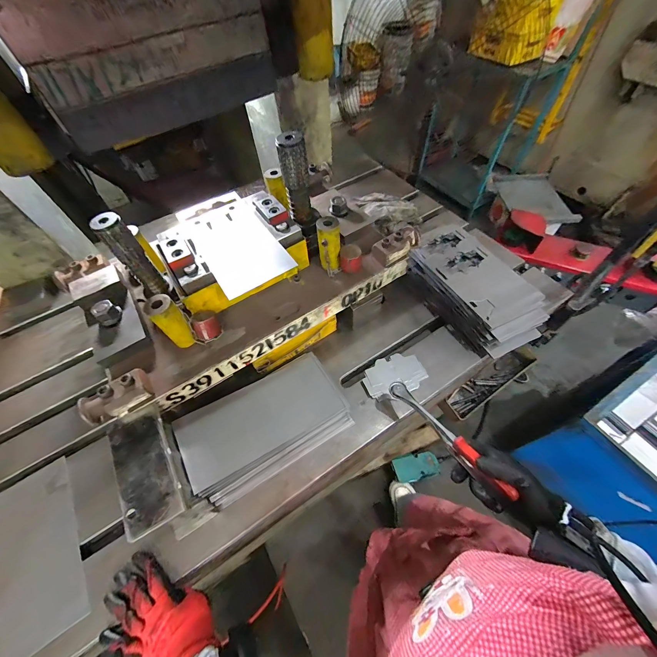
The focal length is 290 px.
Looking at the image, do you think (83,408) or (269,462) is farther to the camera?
(269,462)

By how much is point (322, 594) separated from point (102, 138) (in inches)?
56.35

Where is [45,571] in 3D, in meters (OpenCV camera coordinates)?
(-0.431, 0.371, 0.449)

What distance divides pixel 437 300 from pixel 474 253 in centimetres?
13.3

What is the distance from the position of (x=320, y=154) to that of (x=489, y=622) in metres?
1.139

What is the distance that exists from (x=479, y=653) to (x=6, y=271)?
1.102 metres

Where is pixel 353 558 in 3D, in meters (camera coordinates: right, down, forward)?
(0.097, 0.902, 1.154)

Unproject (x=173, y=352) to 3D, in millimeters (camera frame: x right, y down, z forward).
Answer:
(-262, 41, 498)

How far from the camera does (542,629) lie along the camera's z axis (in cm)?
19.2

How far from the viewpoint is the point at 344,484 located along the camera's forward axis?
1.244m

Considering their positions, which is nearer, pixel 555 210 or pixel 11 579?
pixel 11 579

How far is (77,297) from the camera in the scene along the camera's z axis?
1.697 feet

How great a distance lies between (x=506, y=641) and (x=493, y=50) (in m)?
2.703

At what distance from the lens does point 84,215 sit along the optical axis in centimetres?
157.1

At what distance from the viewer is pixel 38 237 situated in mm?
725

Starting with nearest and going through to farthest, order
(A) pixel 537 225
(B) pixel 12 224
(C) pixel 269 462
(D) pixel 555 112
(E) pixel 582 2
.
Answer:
(C) pixel 269 462 → (B) pixel 12 224 → (A) pixel 537 225 → (E) pixel 582 2 → (D) pixel 555 112

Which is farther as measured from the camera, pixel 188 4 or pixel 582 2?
pixel 582 2

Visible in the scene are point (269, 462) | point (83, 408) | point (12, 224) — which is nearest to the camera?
point (83, 408)

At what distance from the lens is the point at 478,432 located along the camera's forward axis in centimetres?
132.1

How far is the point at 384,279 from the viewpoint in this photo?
23.55 inches

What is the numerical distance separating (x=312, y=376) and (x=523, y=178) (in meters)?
2.281

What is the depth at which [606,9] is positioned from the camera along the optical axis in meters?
1.583

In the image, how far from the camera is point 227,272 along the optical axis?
1.547ft
